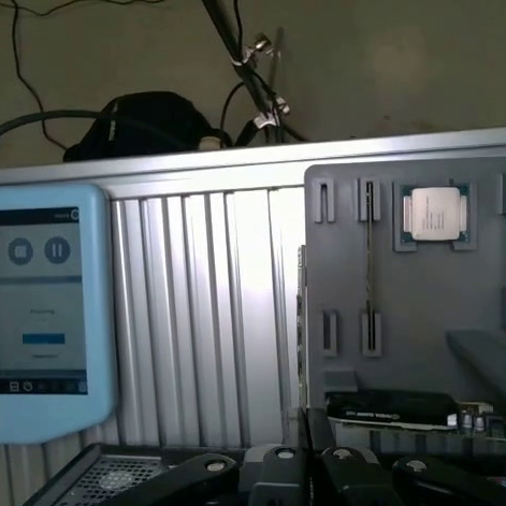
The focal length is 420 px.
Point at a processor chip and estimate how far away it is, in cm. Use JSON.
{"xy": [436, 213], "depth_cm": 33.9}
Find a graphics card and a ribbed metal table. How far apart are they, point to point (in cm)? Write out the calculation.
Graphics card: at (391, 410), depth ≈ 29.6 cm
Ribbed metal table: at (208, 313), depth ≈ 38.6 cm
Gap in the image plane ≈ 15.3 cm
Depth gap = 38.6 - 29.6 = 9.0 cm
Distance = √(gap in the image plane² + depth gap²) = √(15.3² + 9.0²) = 17.8 cm
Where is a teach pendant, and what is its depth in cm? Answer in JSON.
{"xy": [2, 313], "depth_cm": 37.4}
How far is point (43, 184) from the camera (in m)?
0.395
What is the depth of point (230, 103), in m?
1.227
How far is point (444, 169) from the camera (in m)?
0.348
